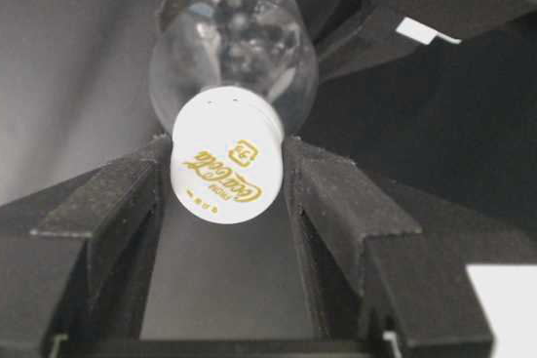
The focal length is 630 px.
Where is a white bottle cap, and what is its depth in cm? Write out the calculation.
Location: (228, 133)
Opposite edges: (225, 223), (228, 86)
Apparent span = sqrt((228 - 225)^2 + (223 - 86)^2) = 137 px
True span: about 3.5 cm
Distance = focal length * true span / apparent span = 630 * 3.5 / 137 = 16.1 cm
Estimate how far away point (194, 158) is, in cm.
15.0
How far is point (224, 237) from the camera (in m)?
0.355
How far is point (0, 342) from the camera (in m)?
0.078
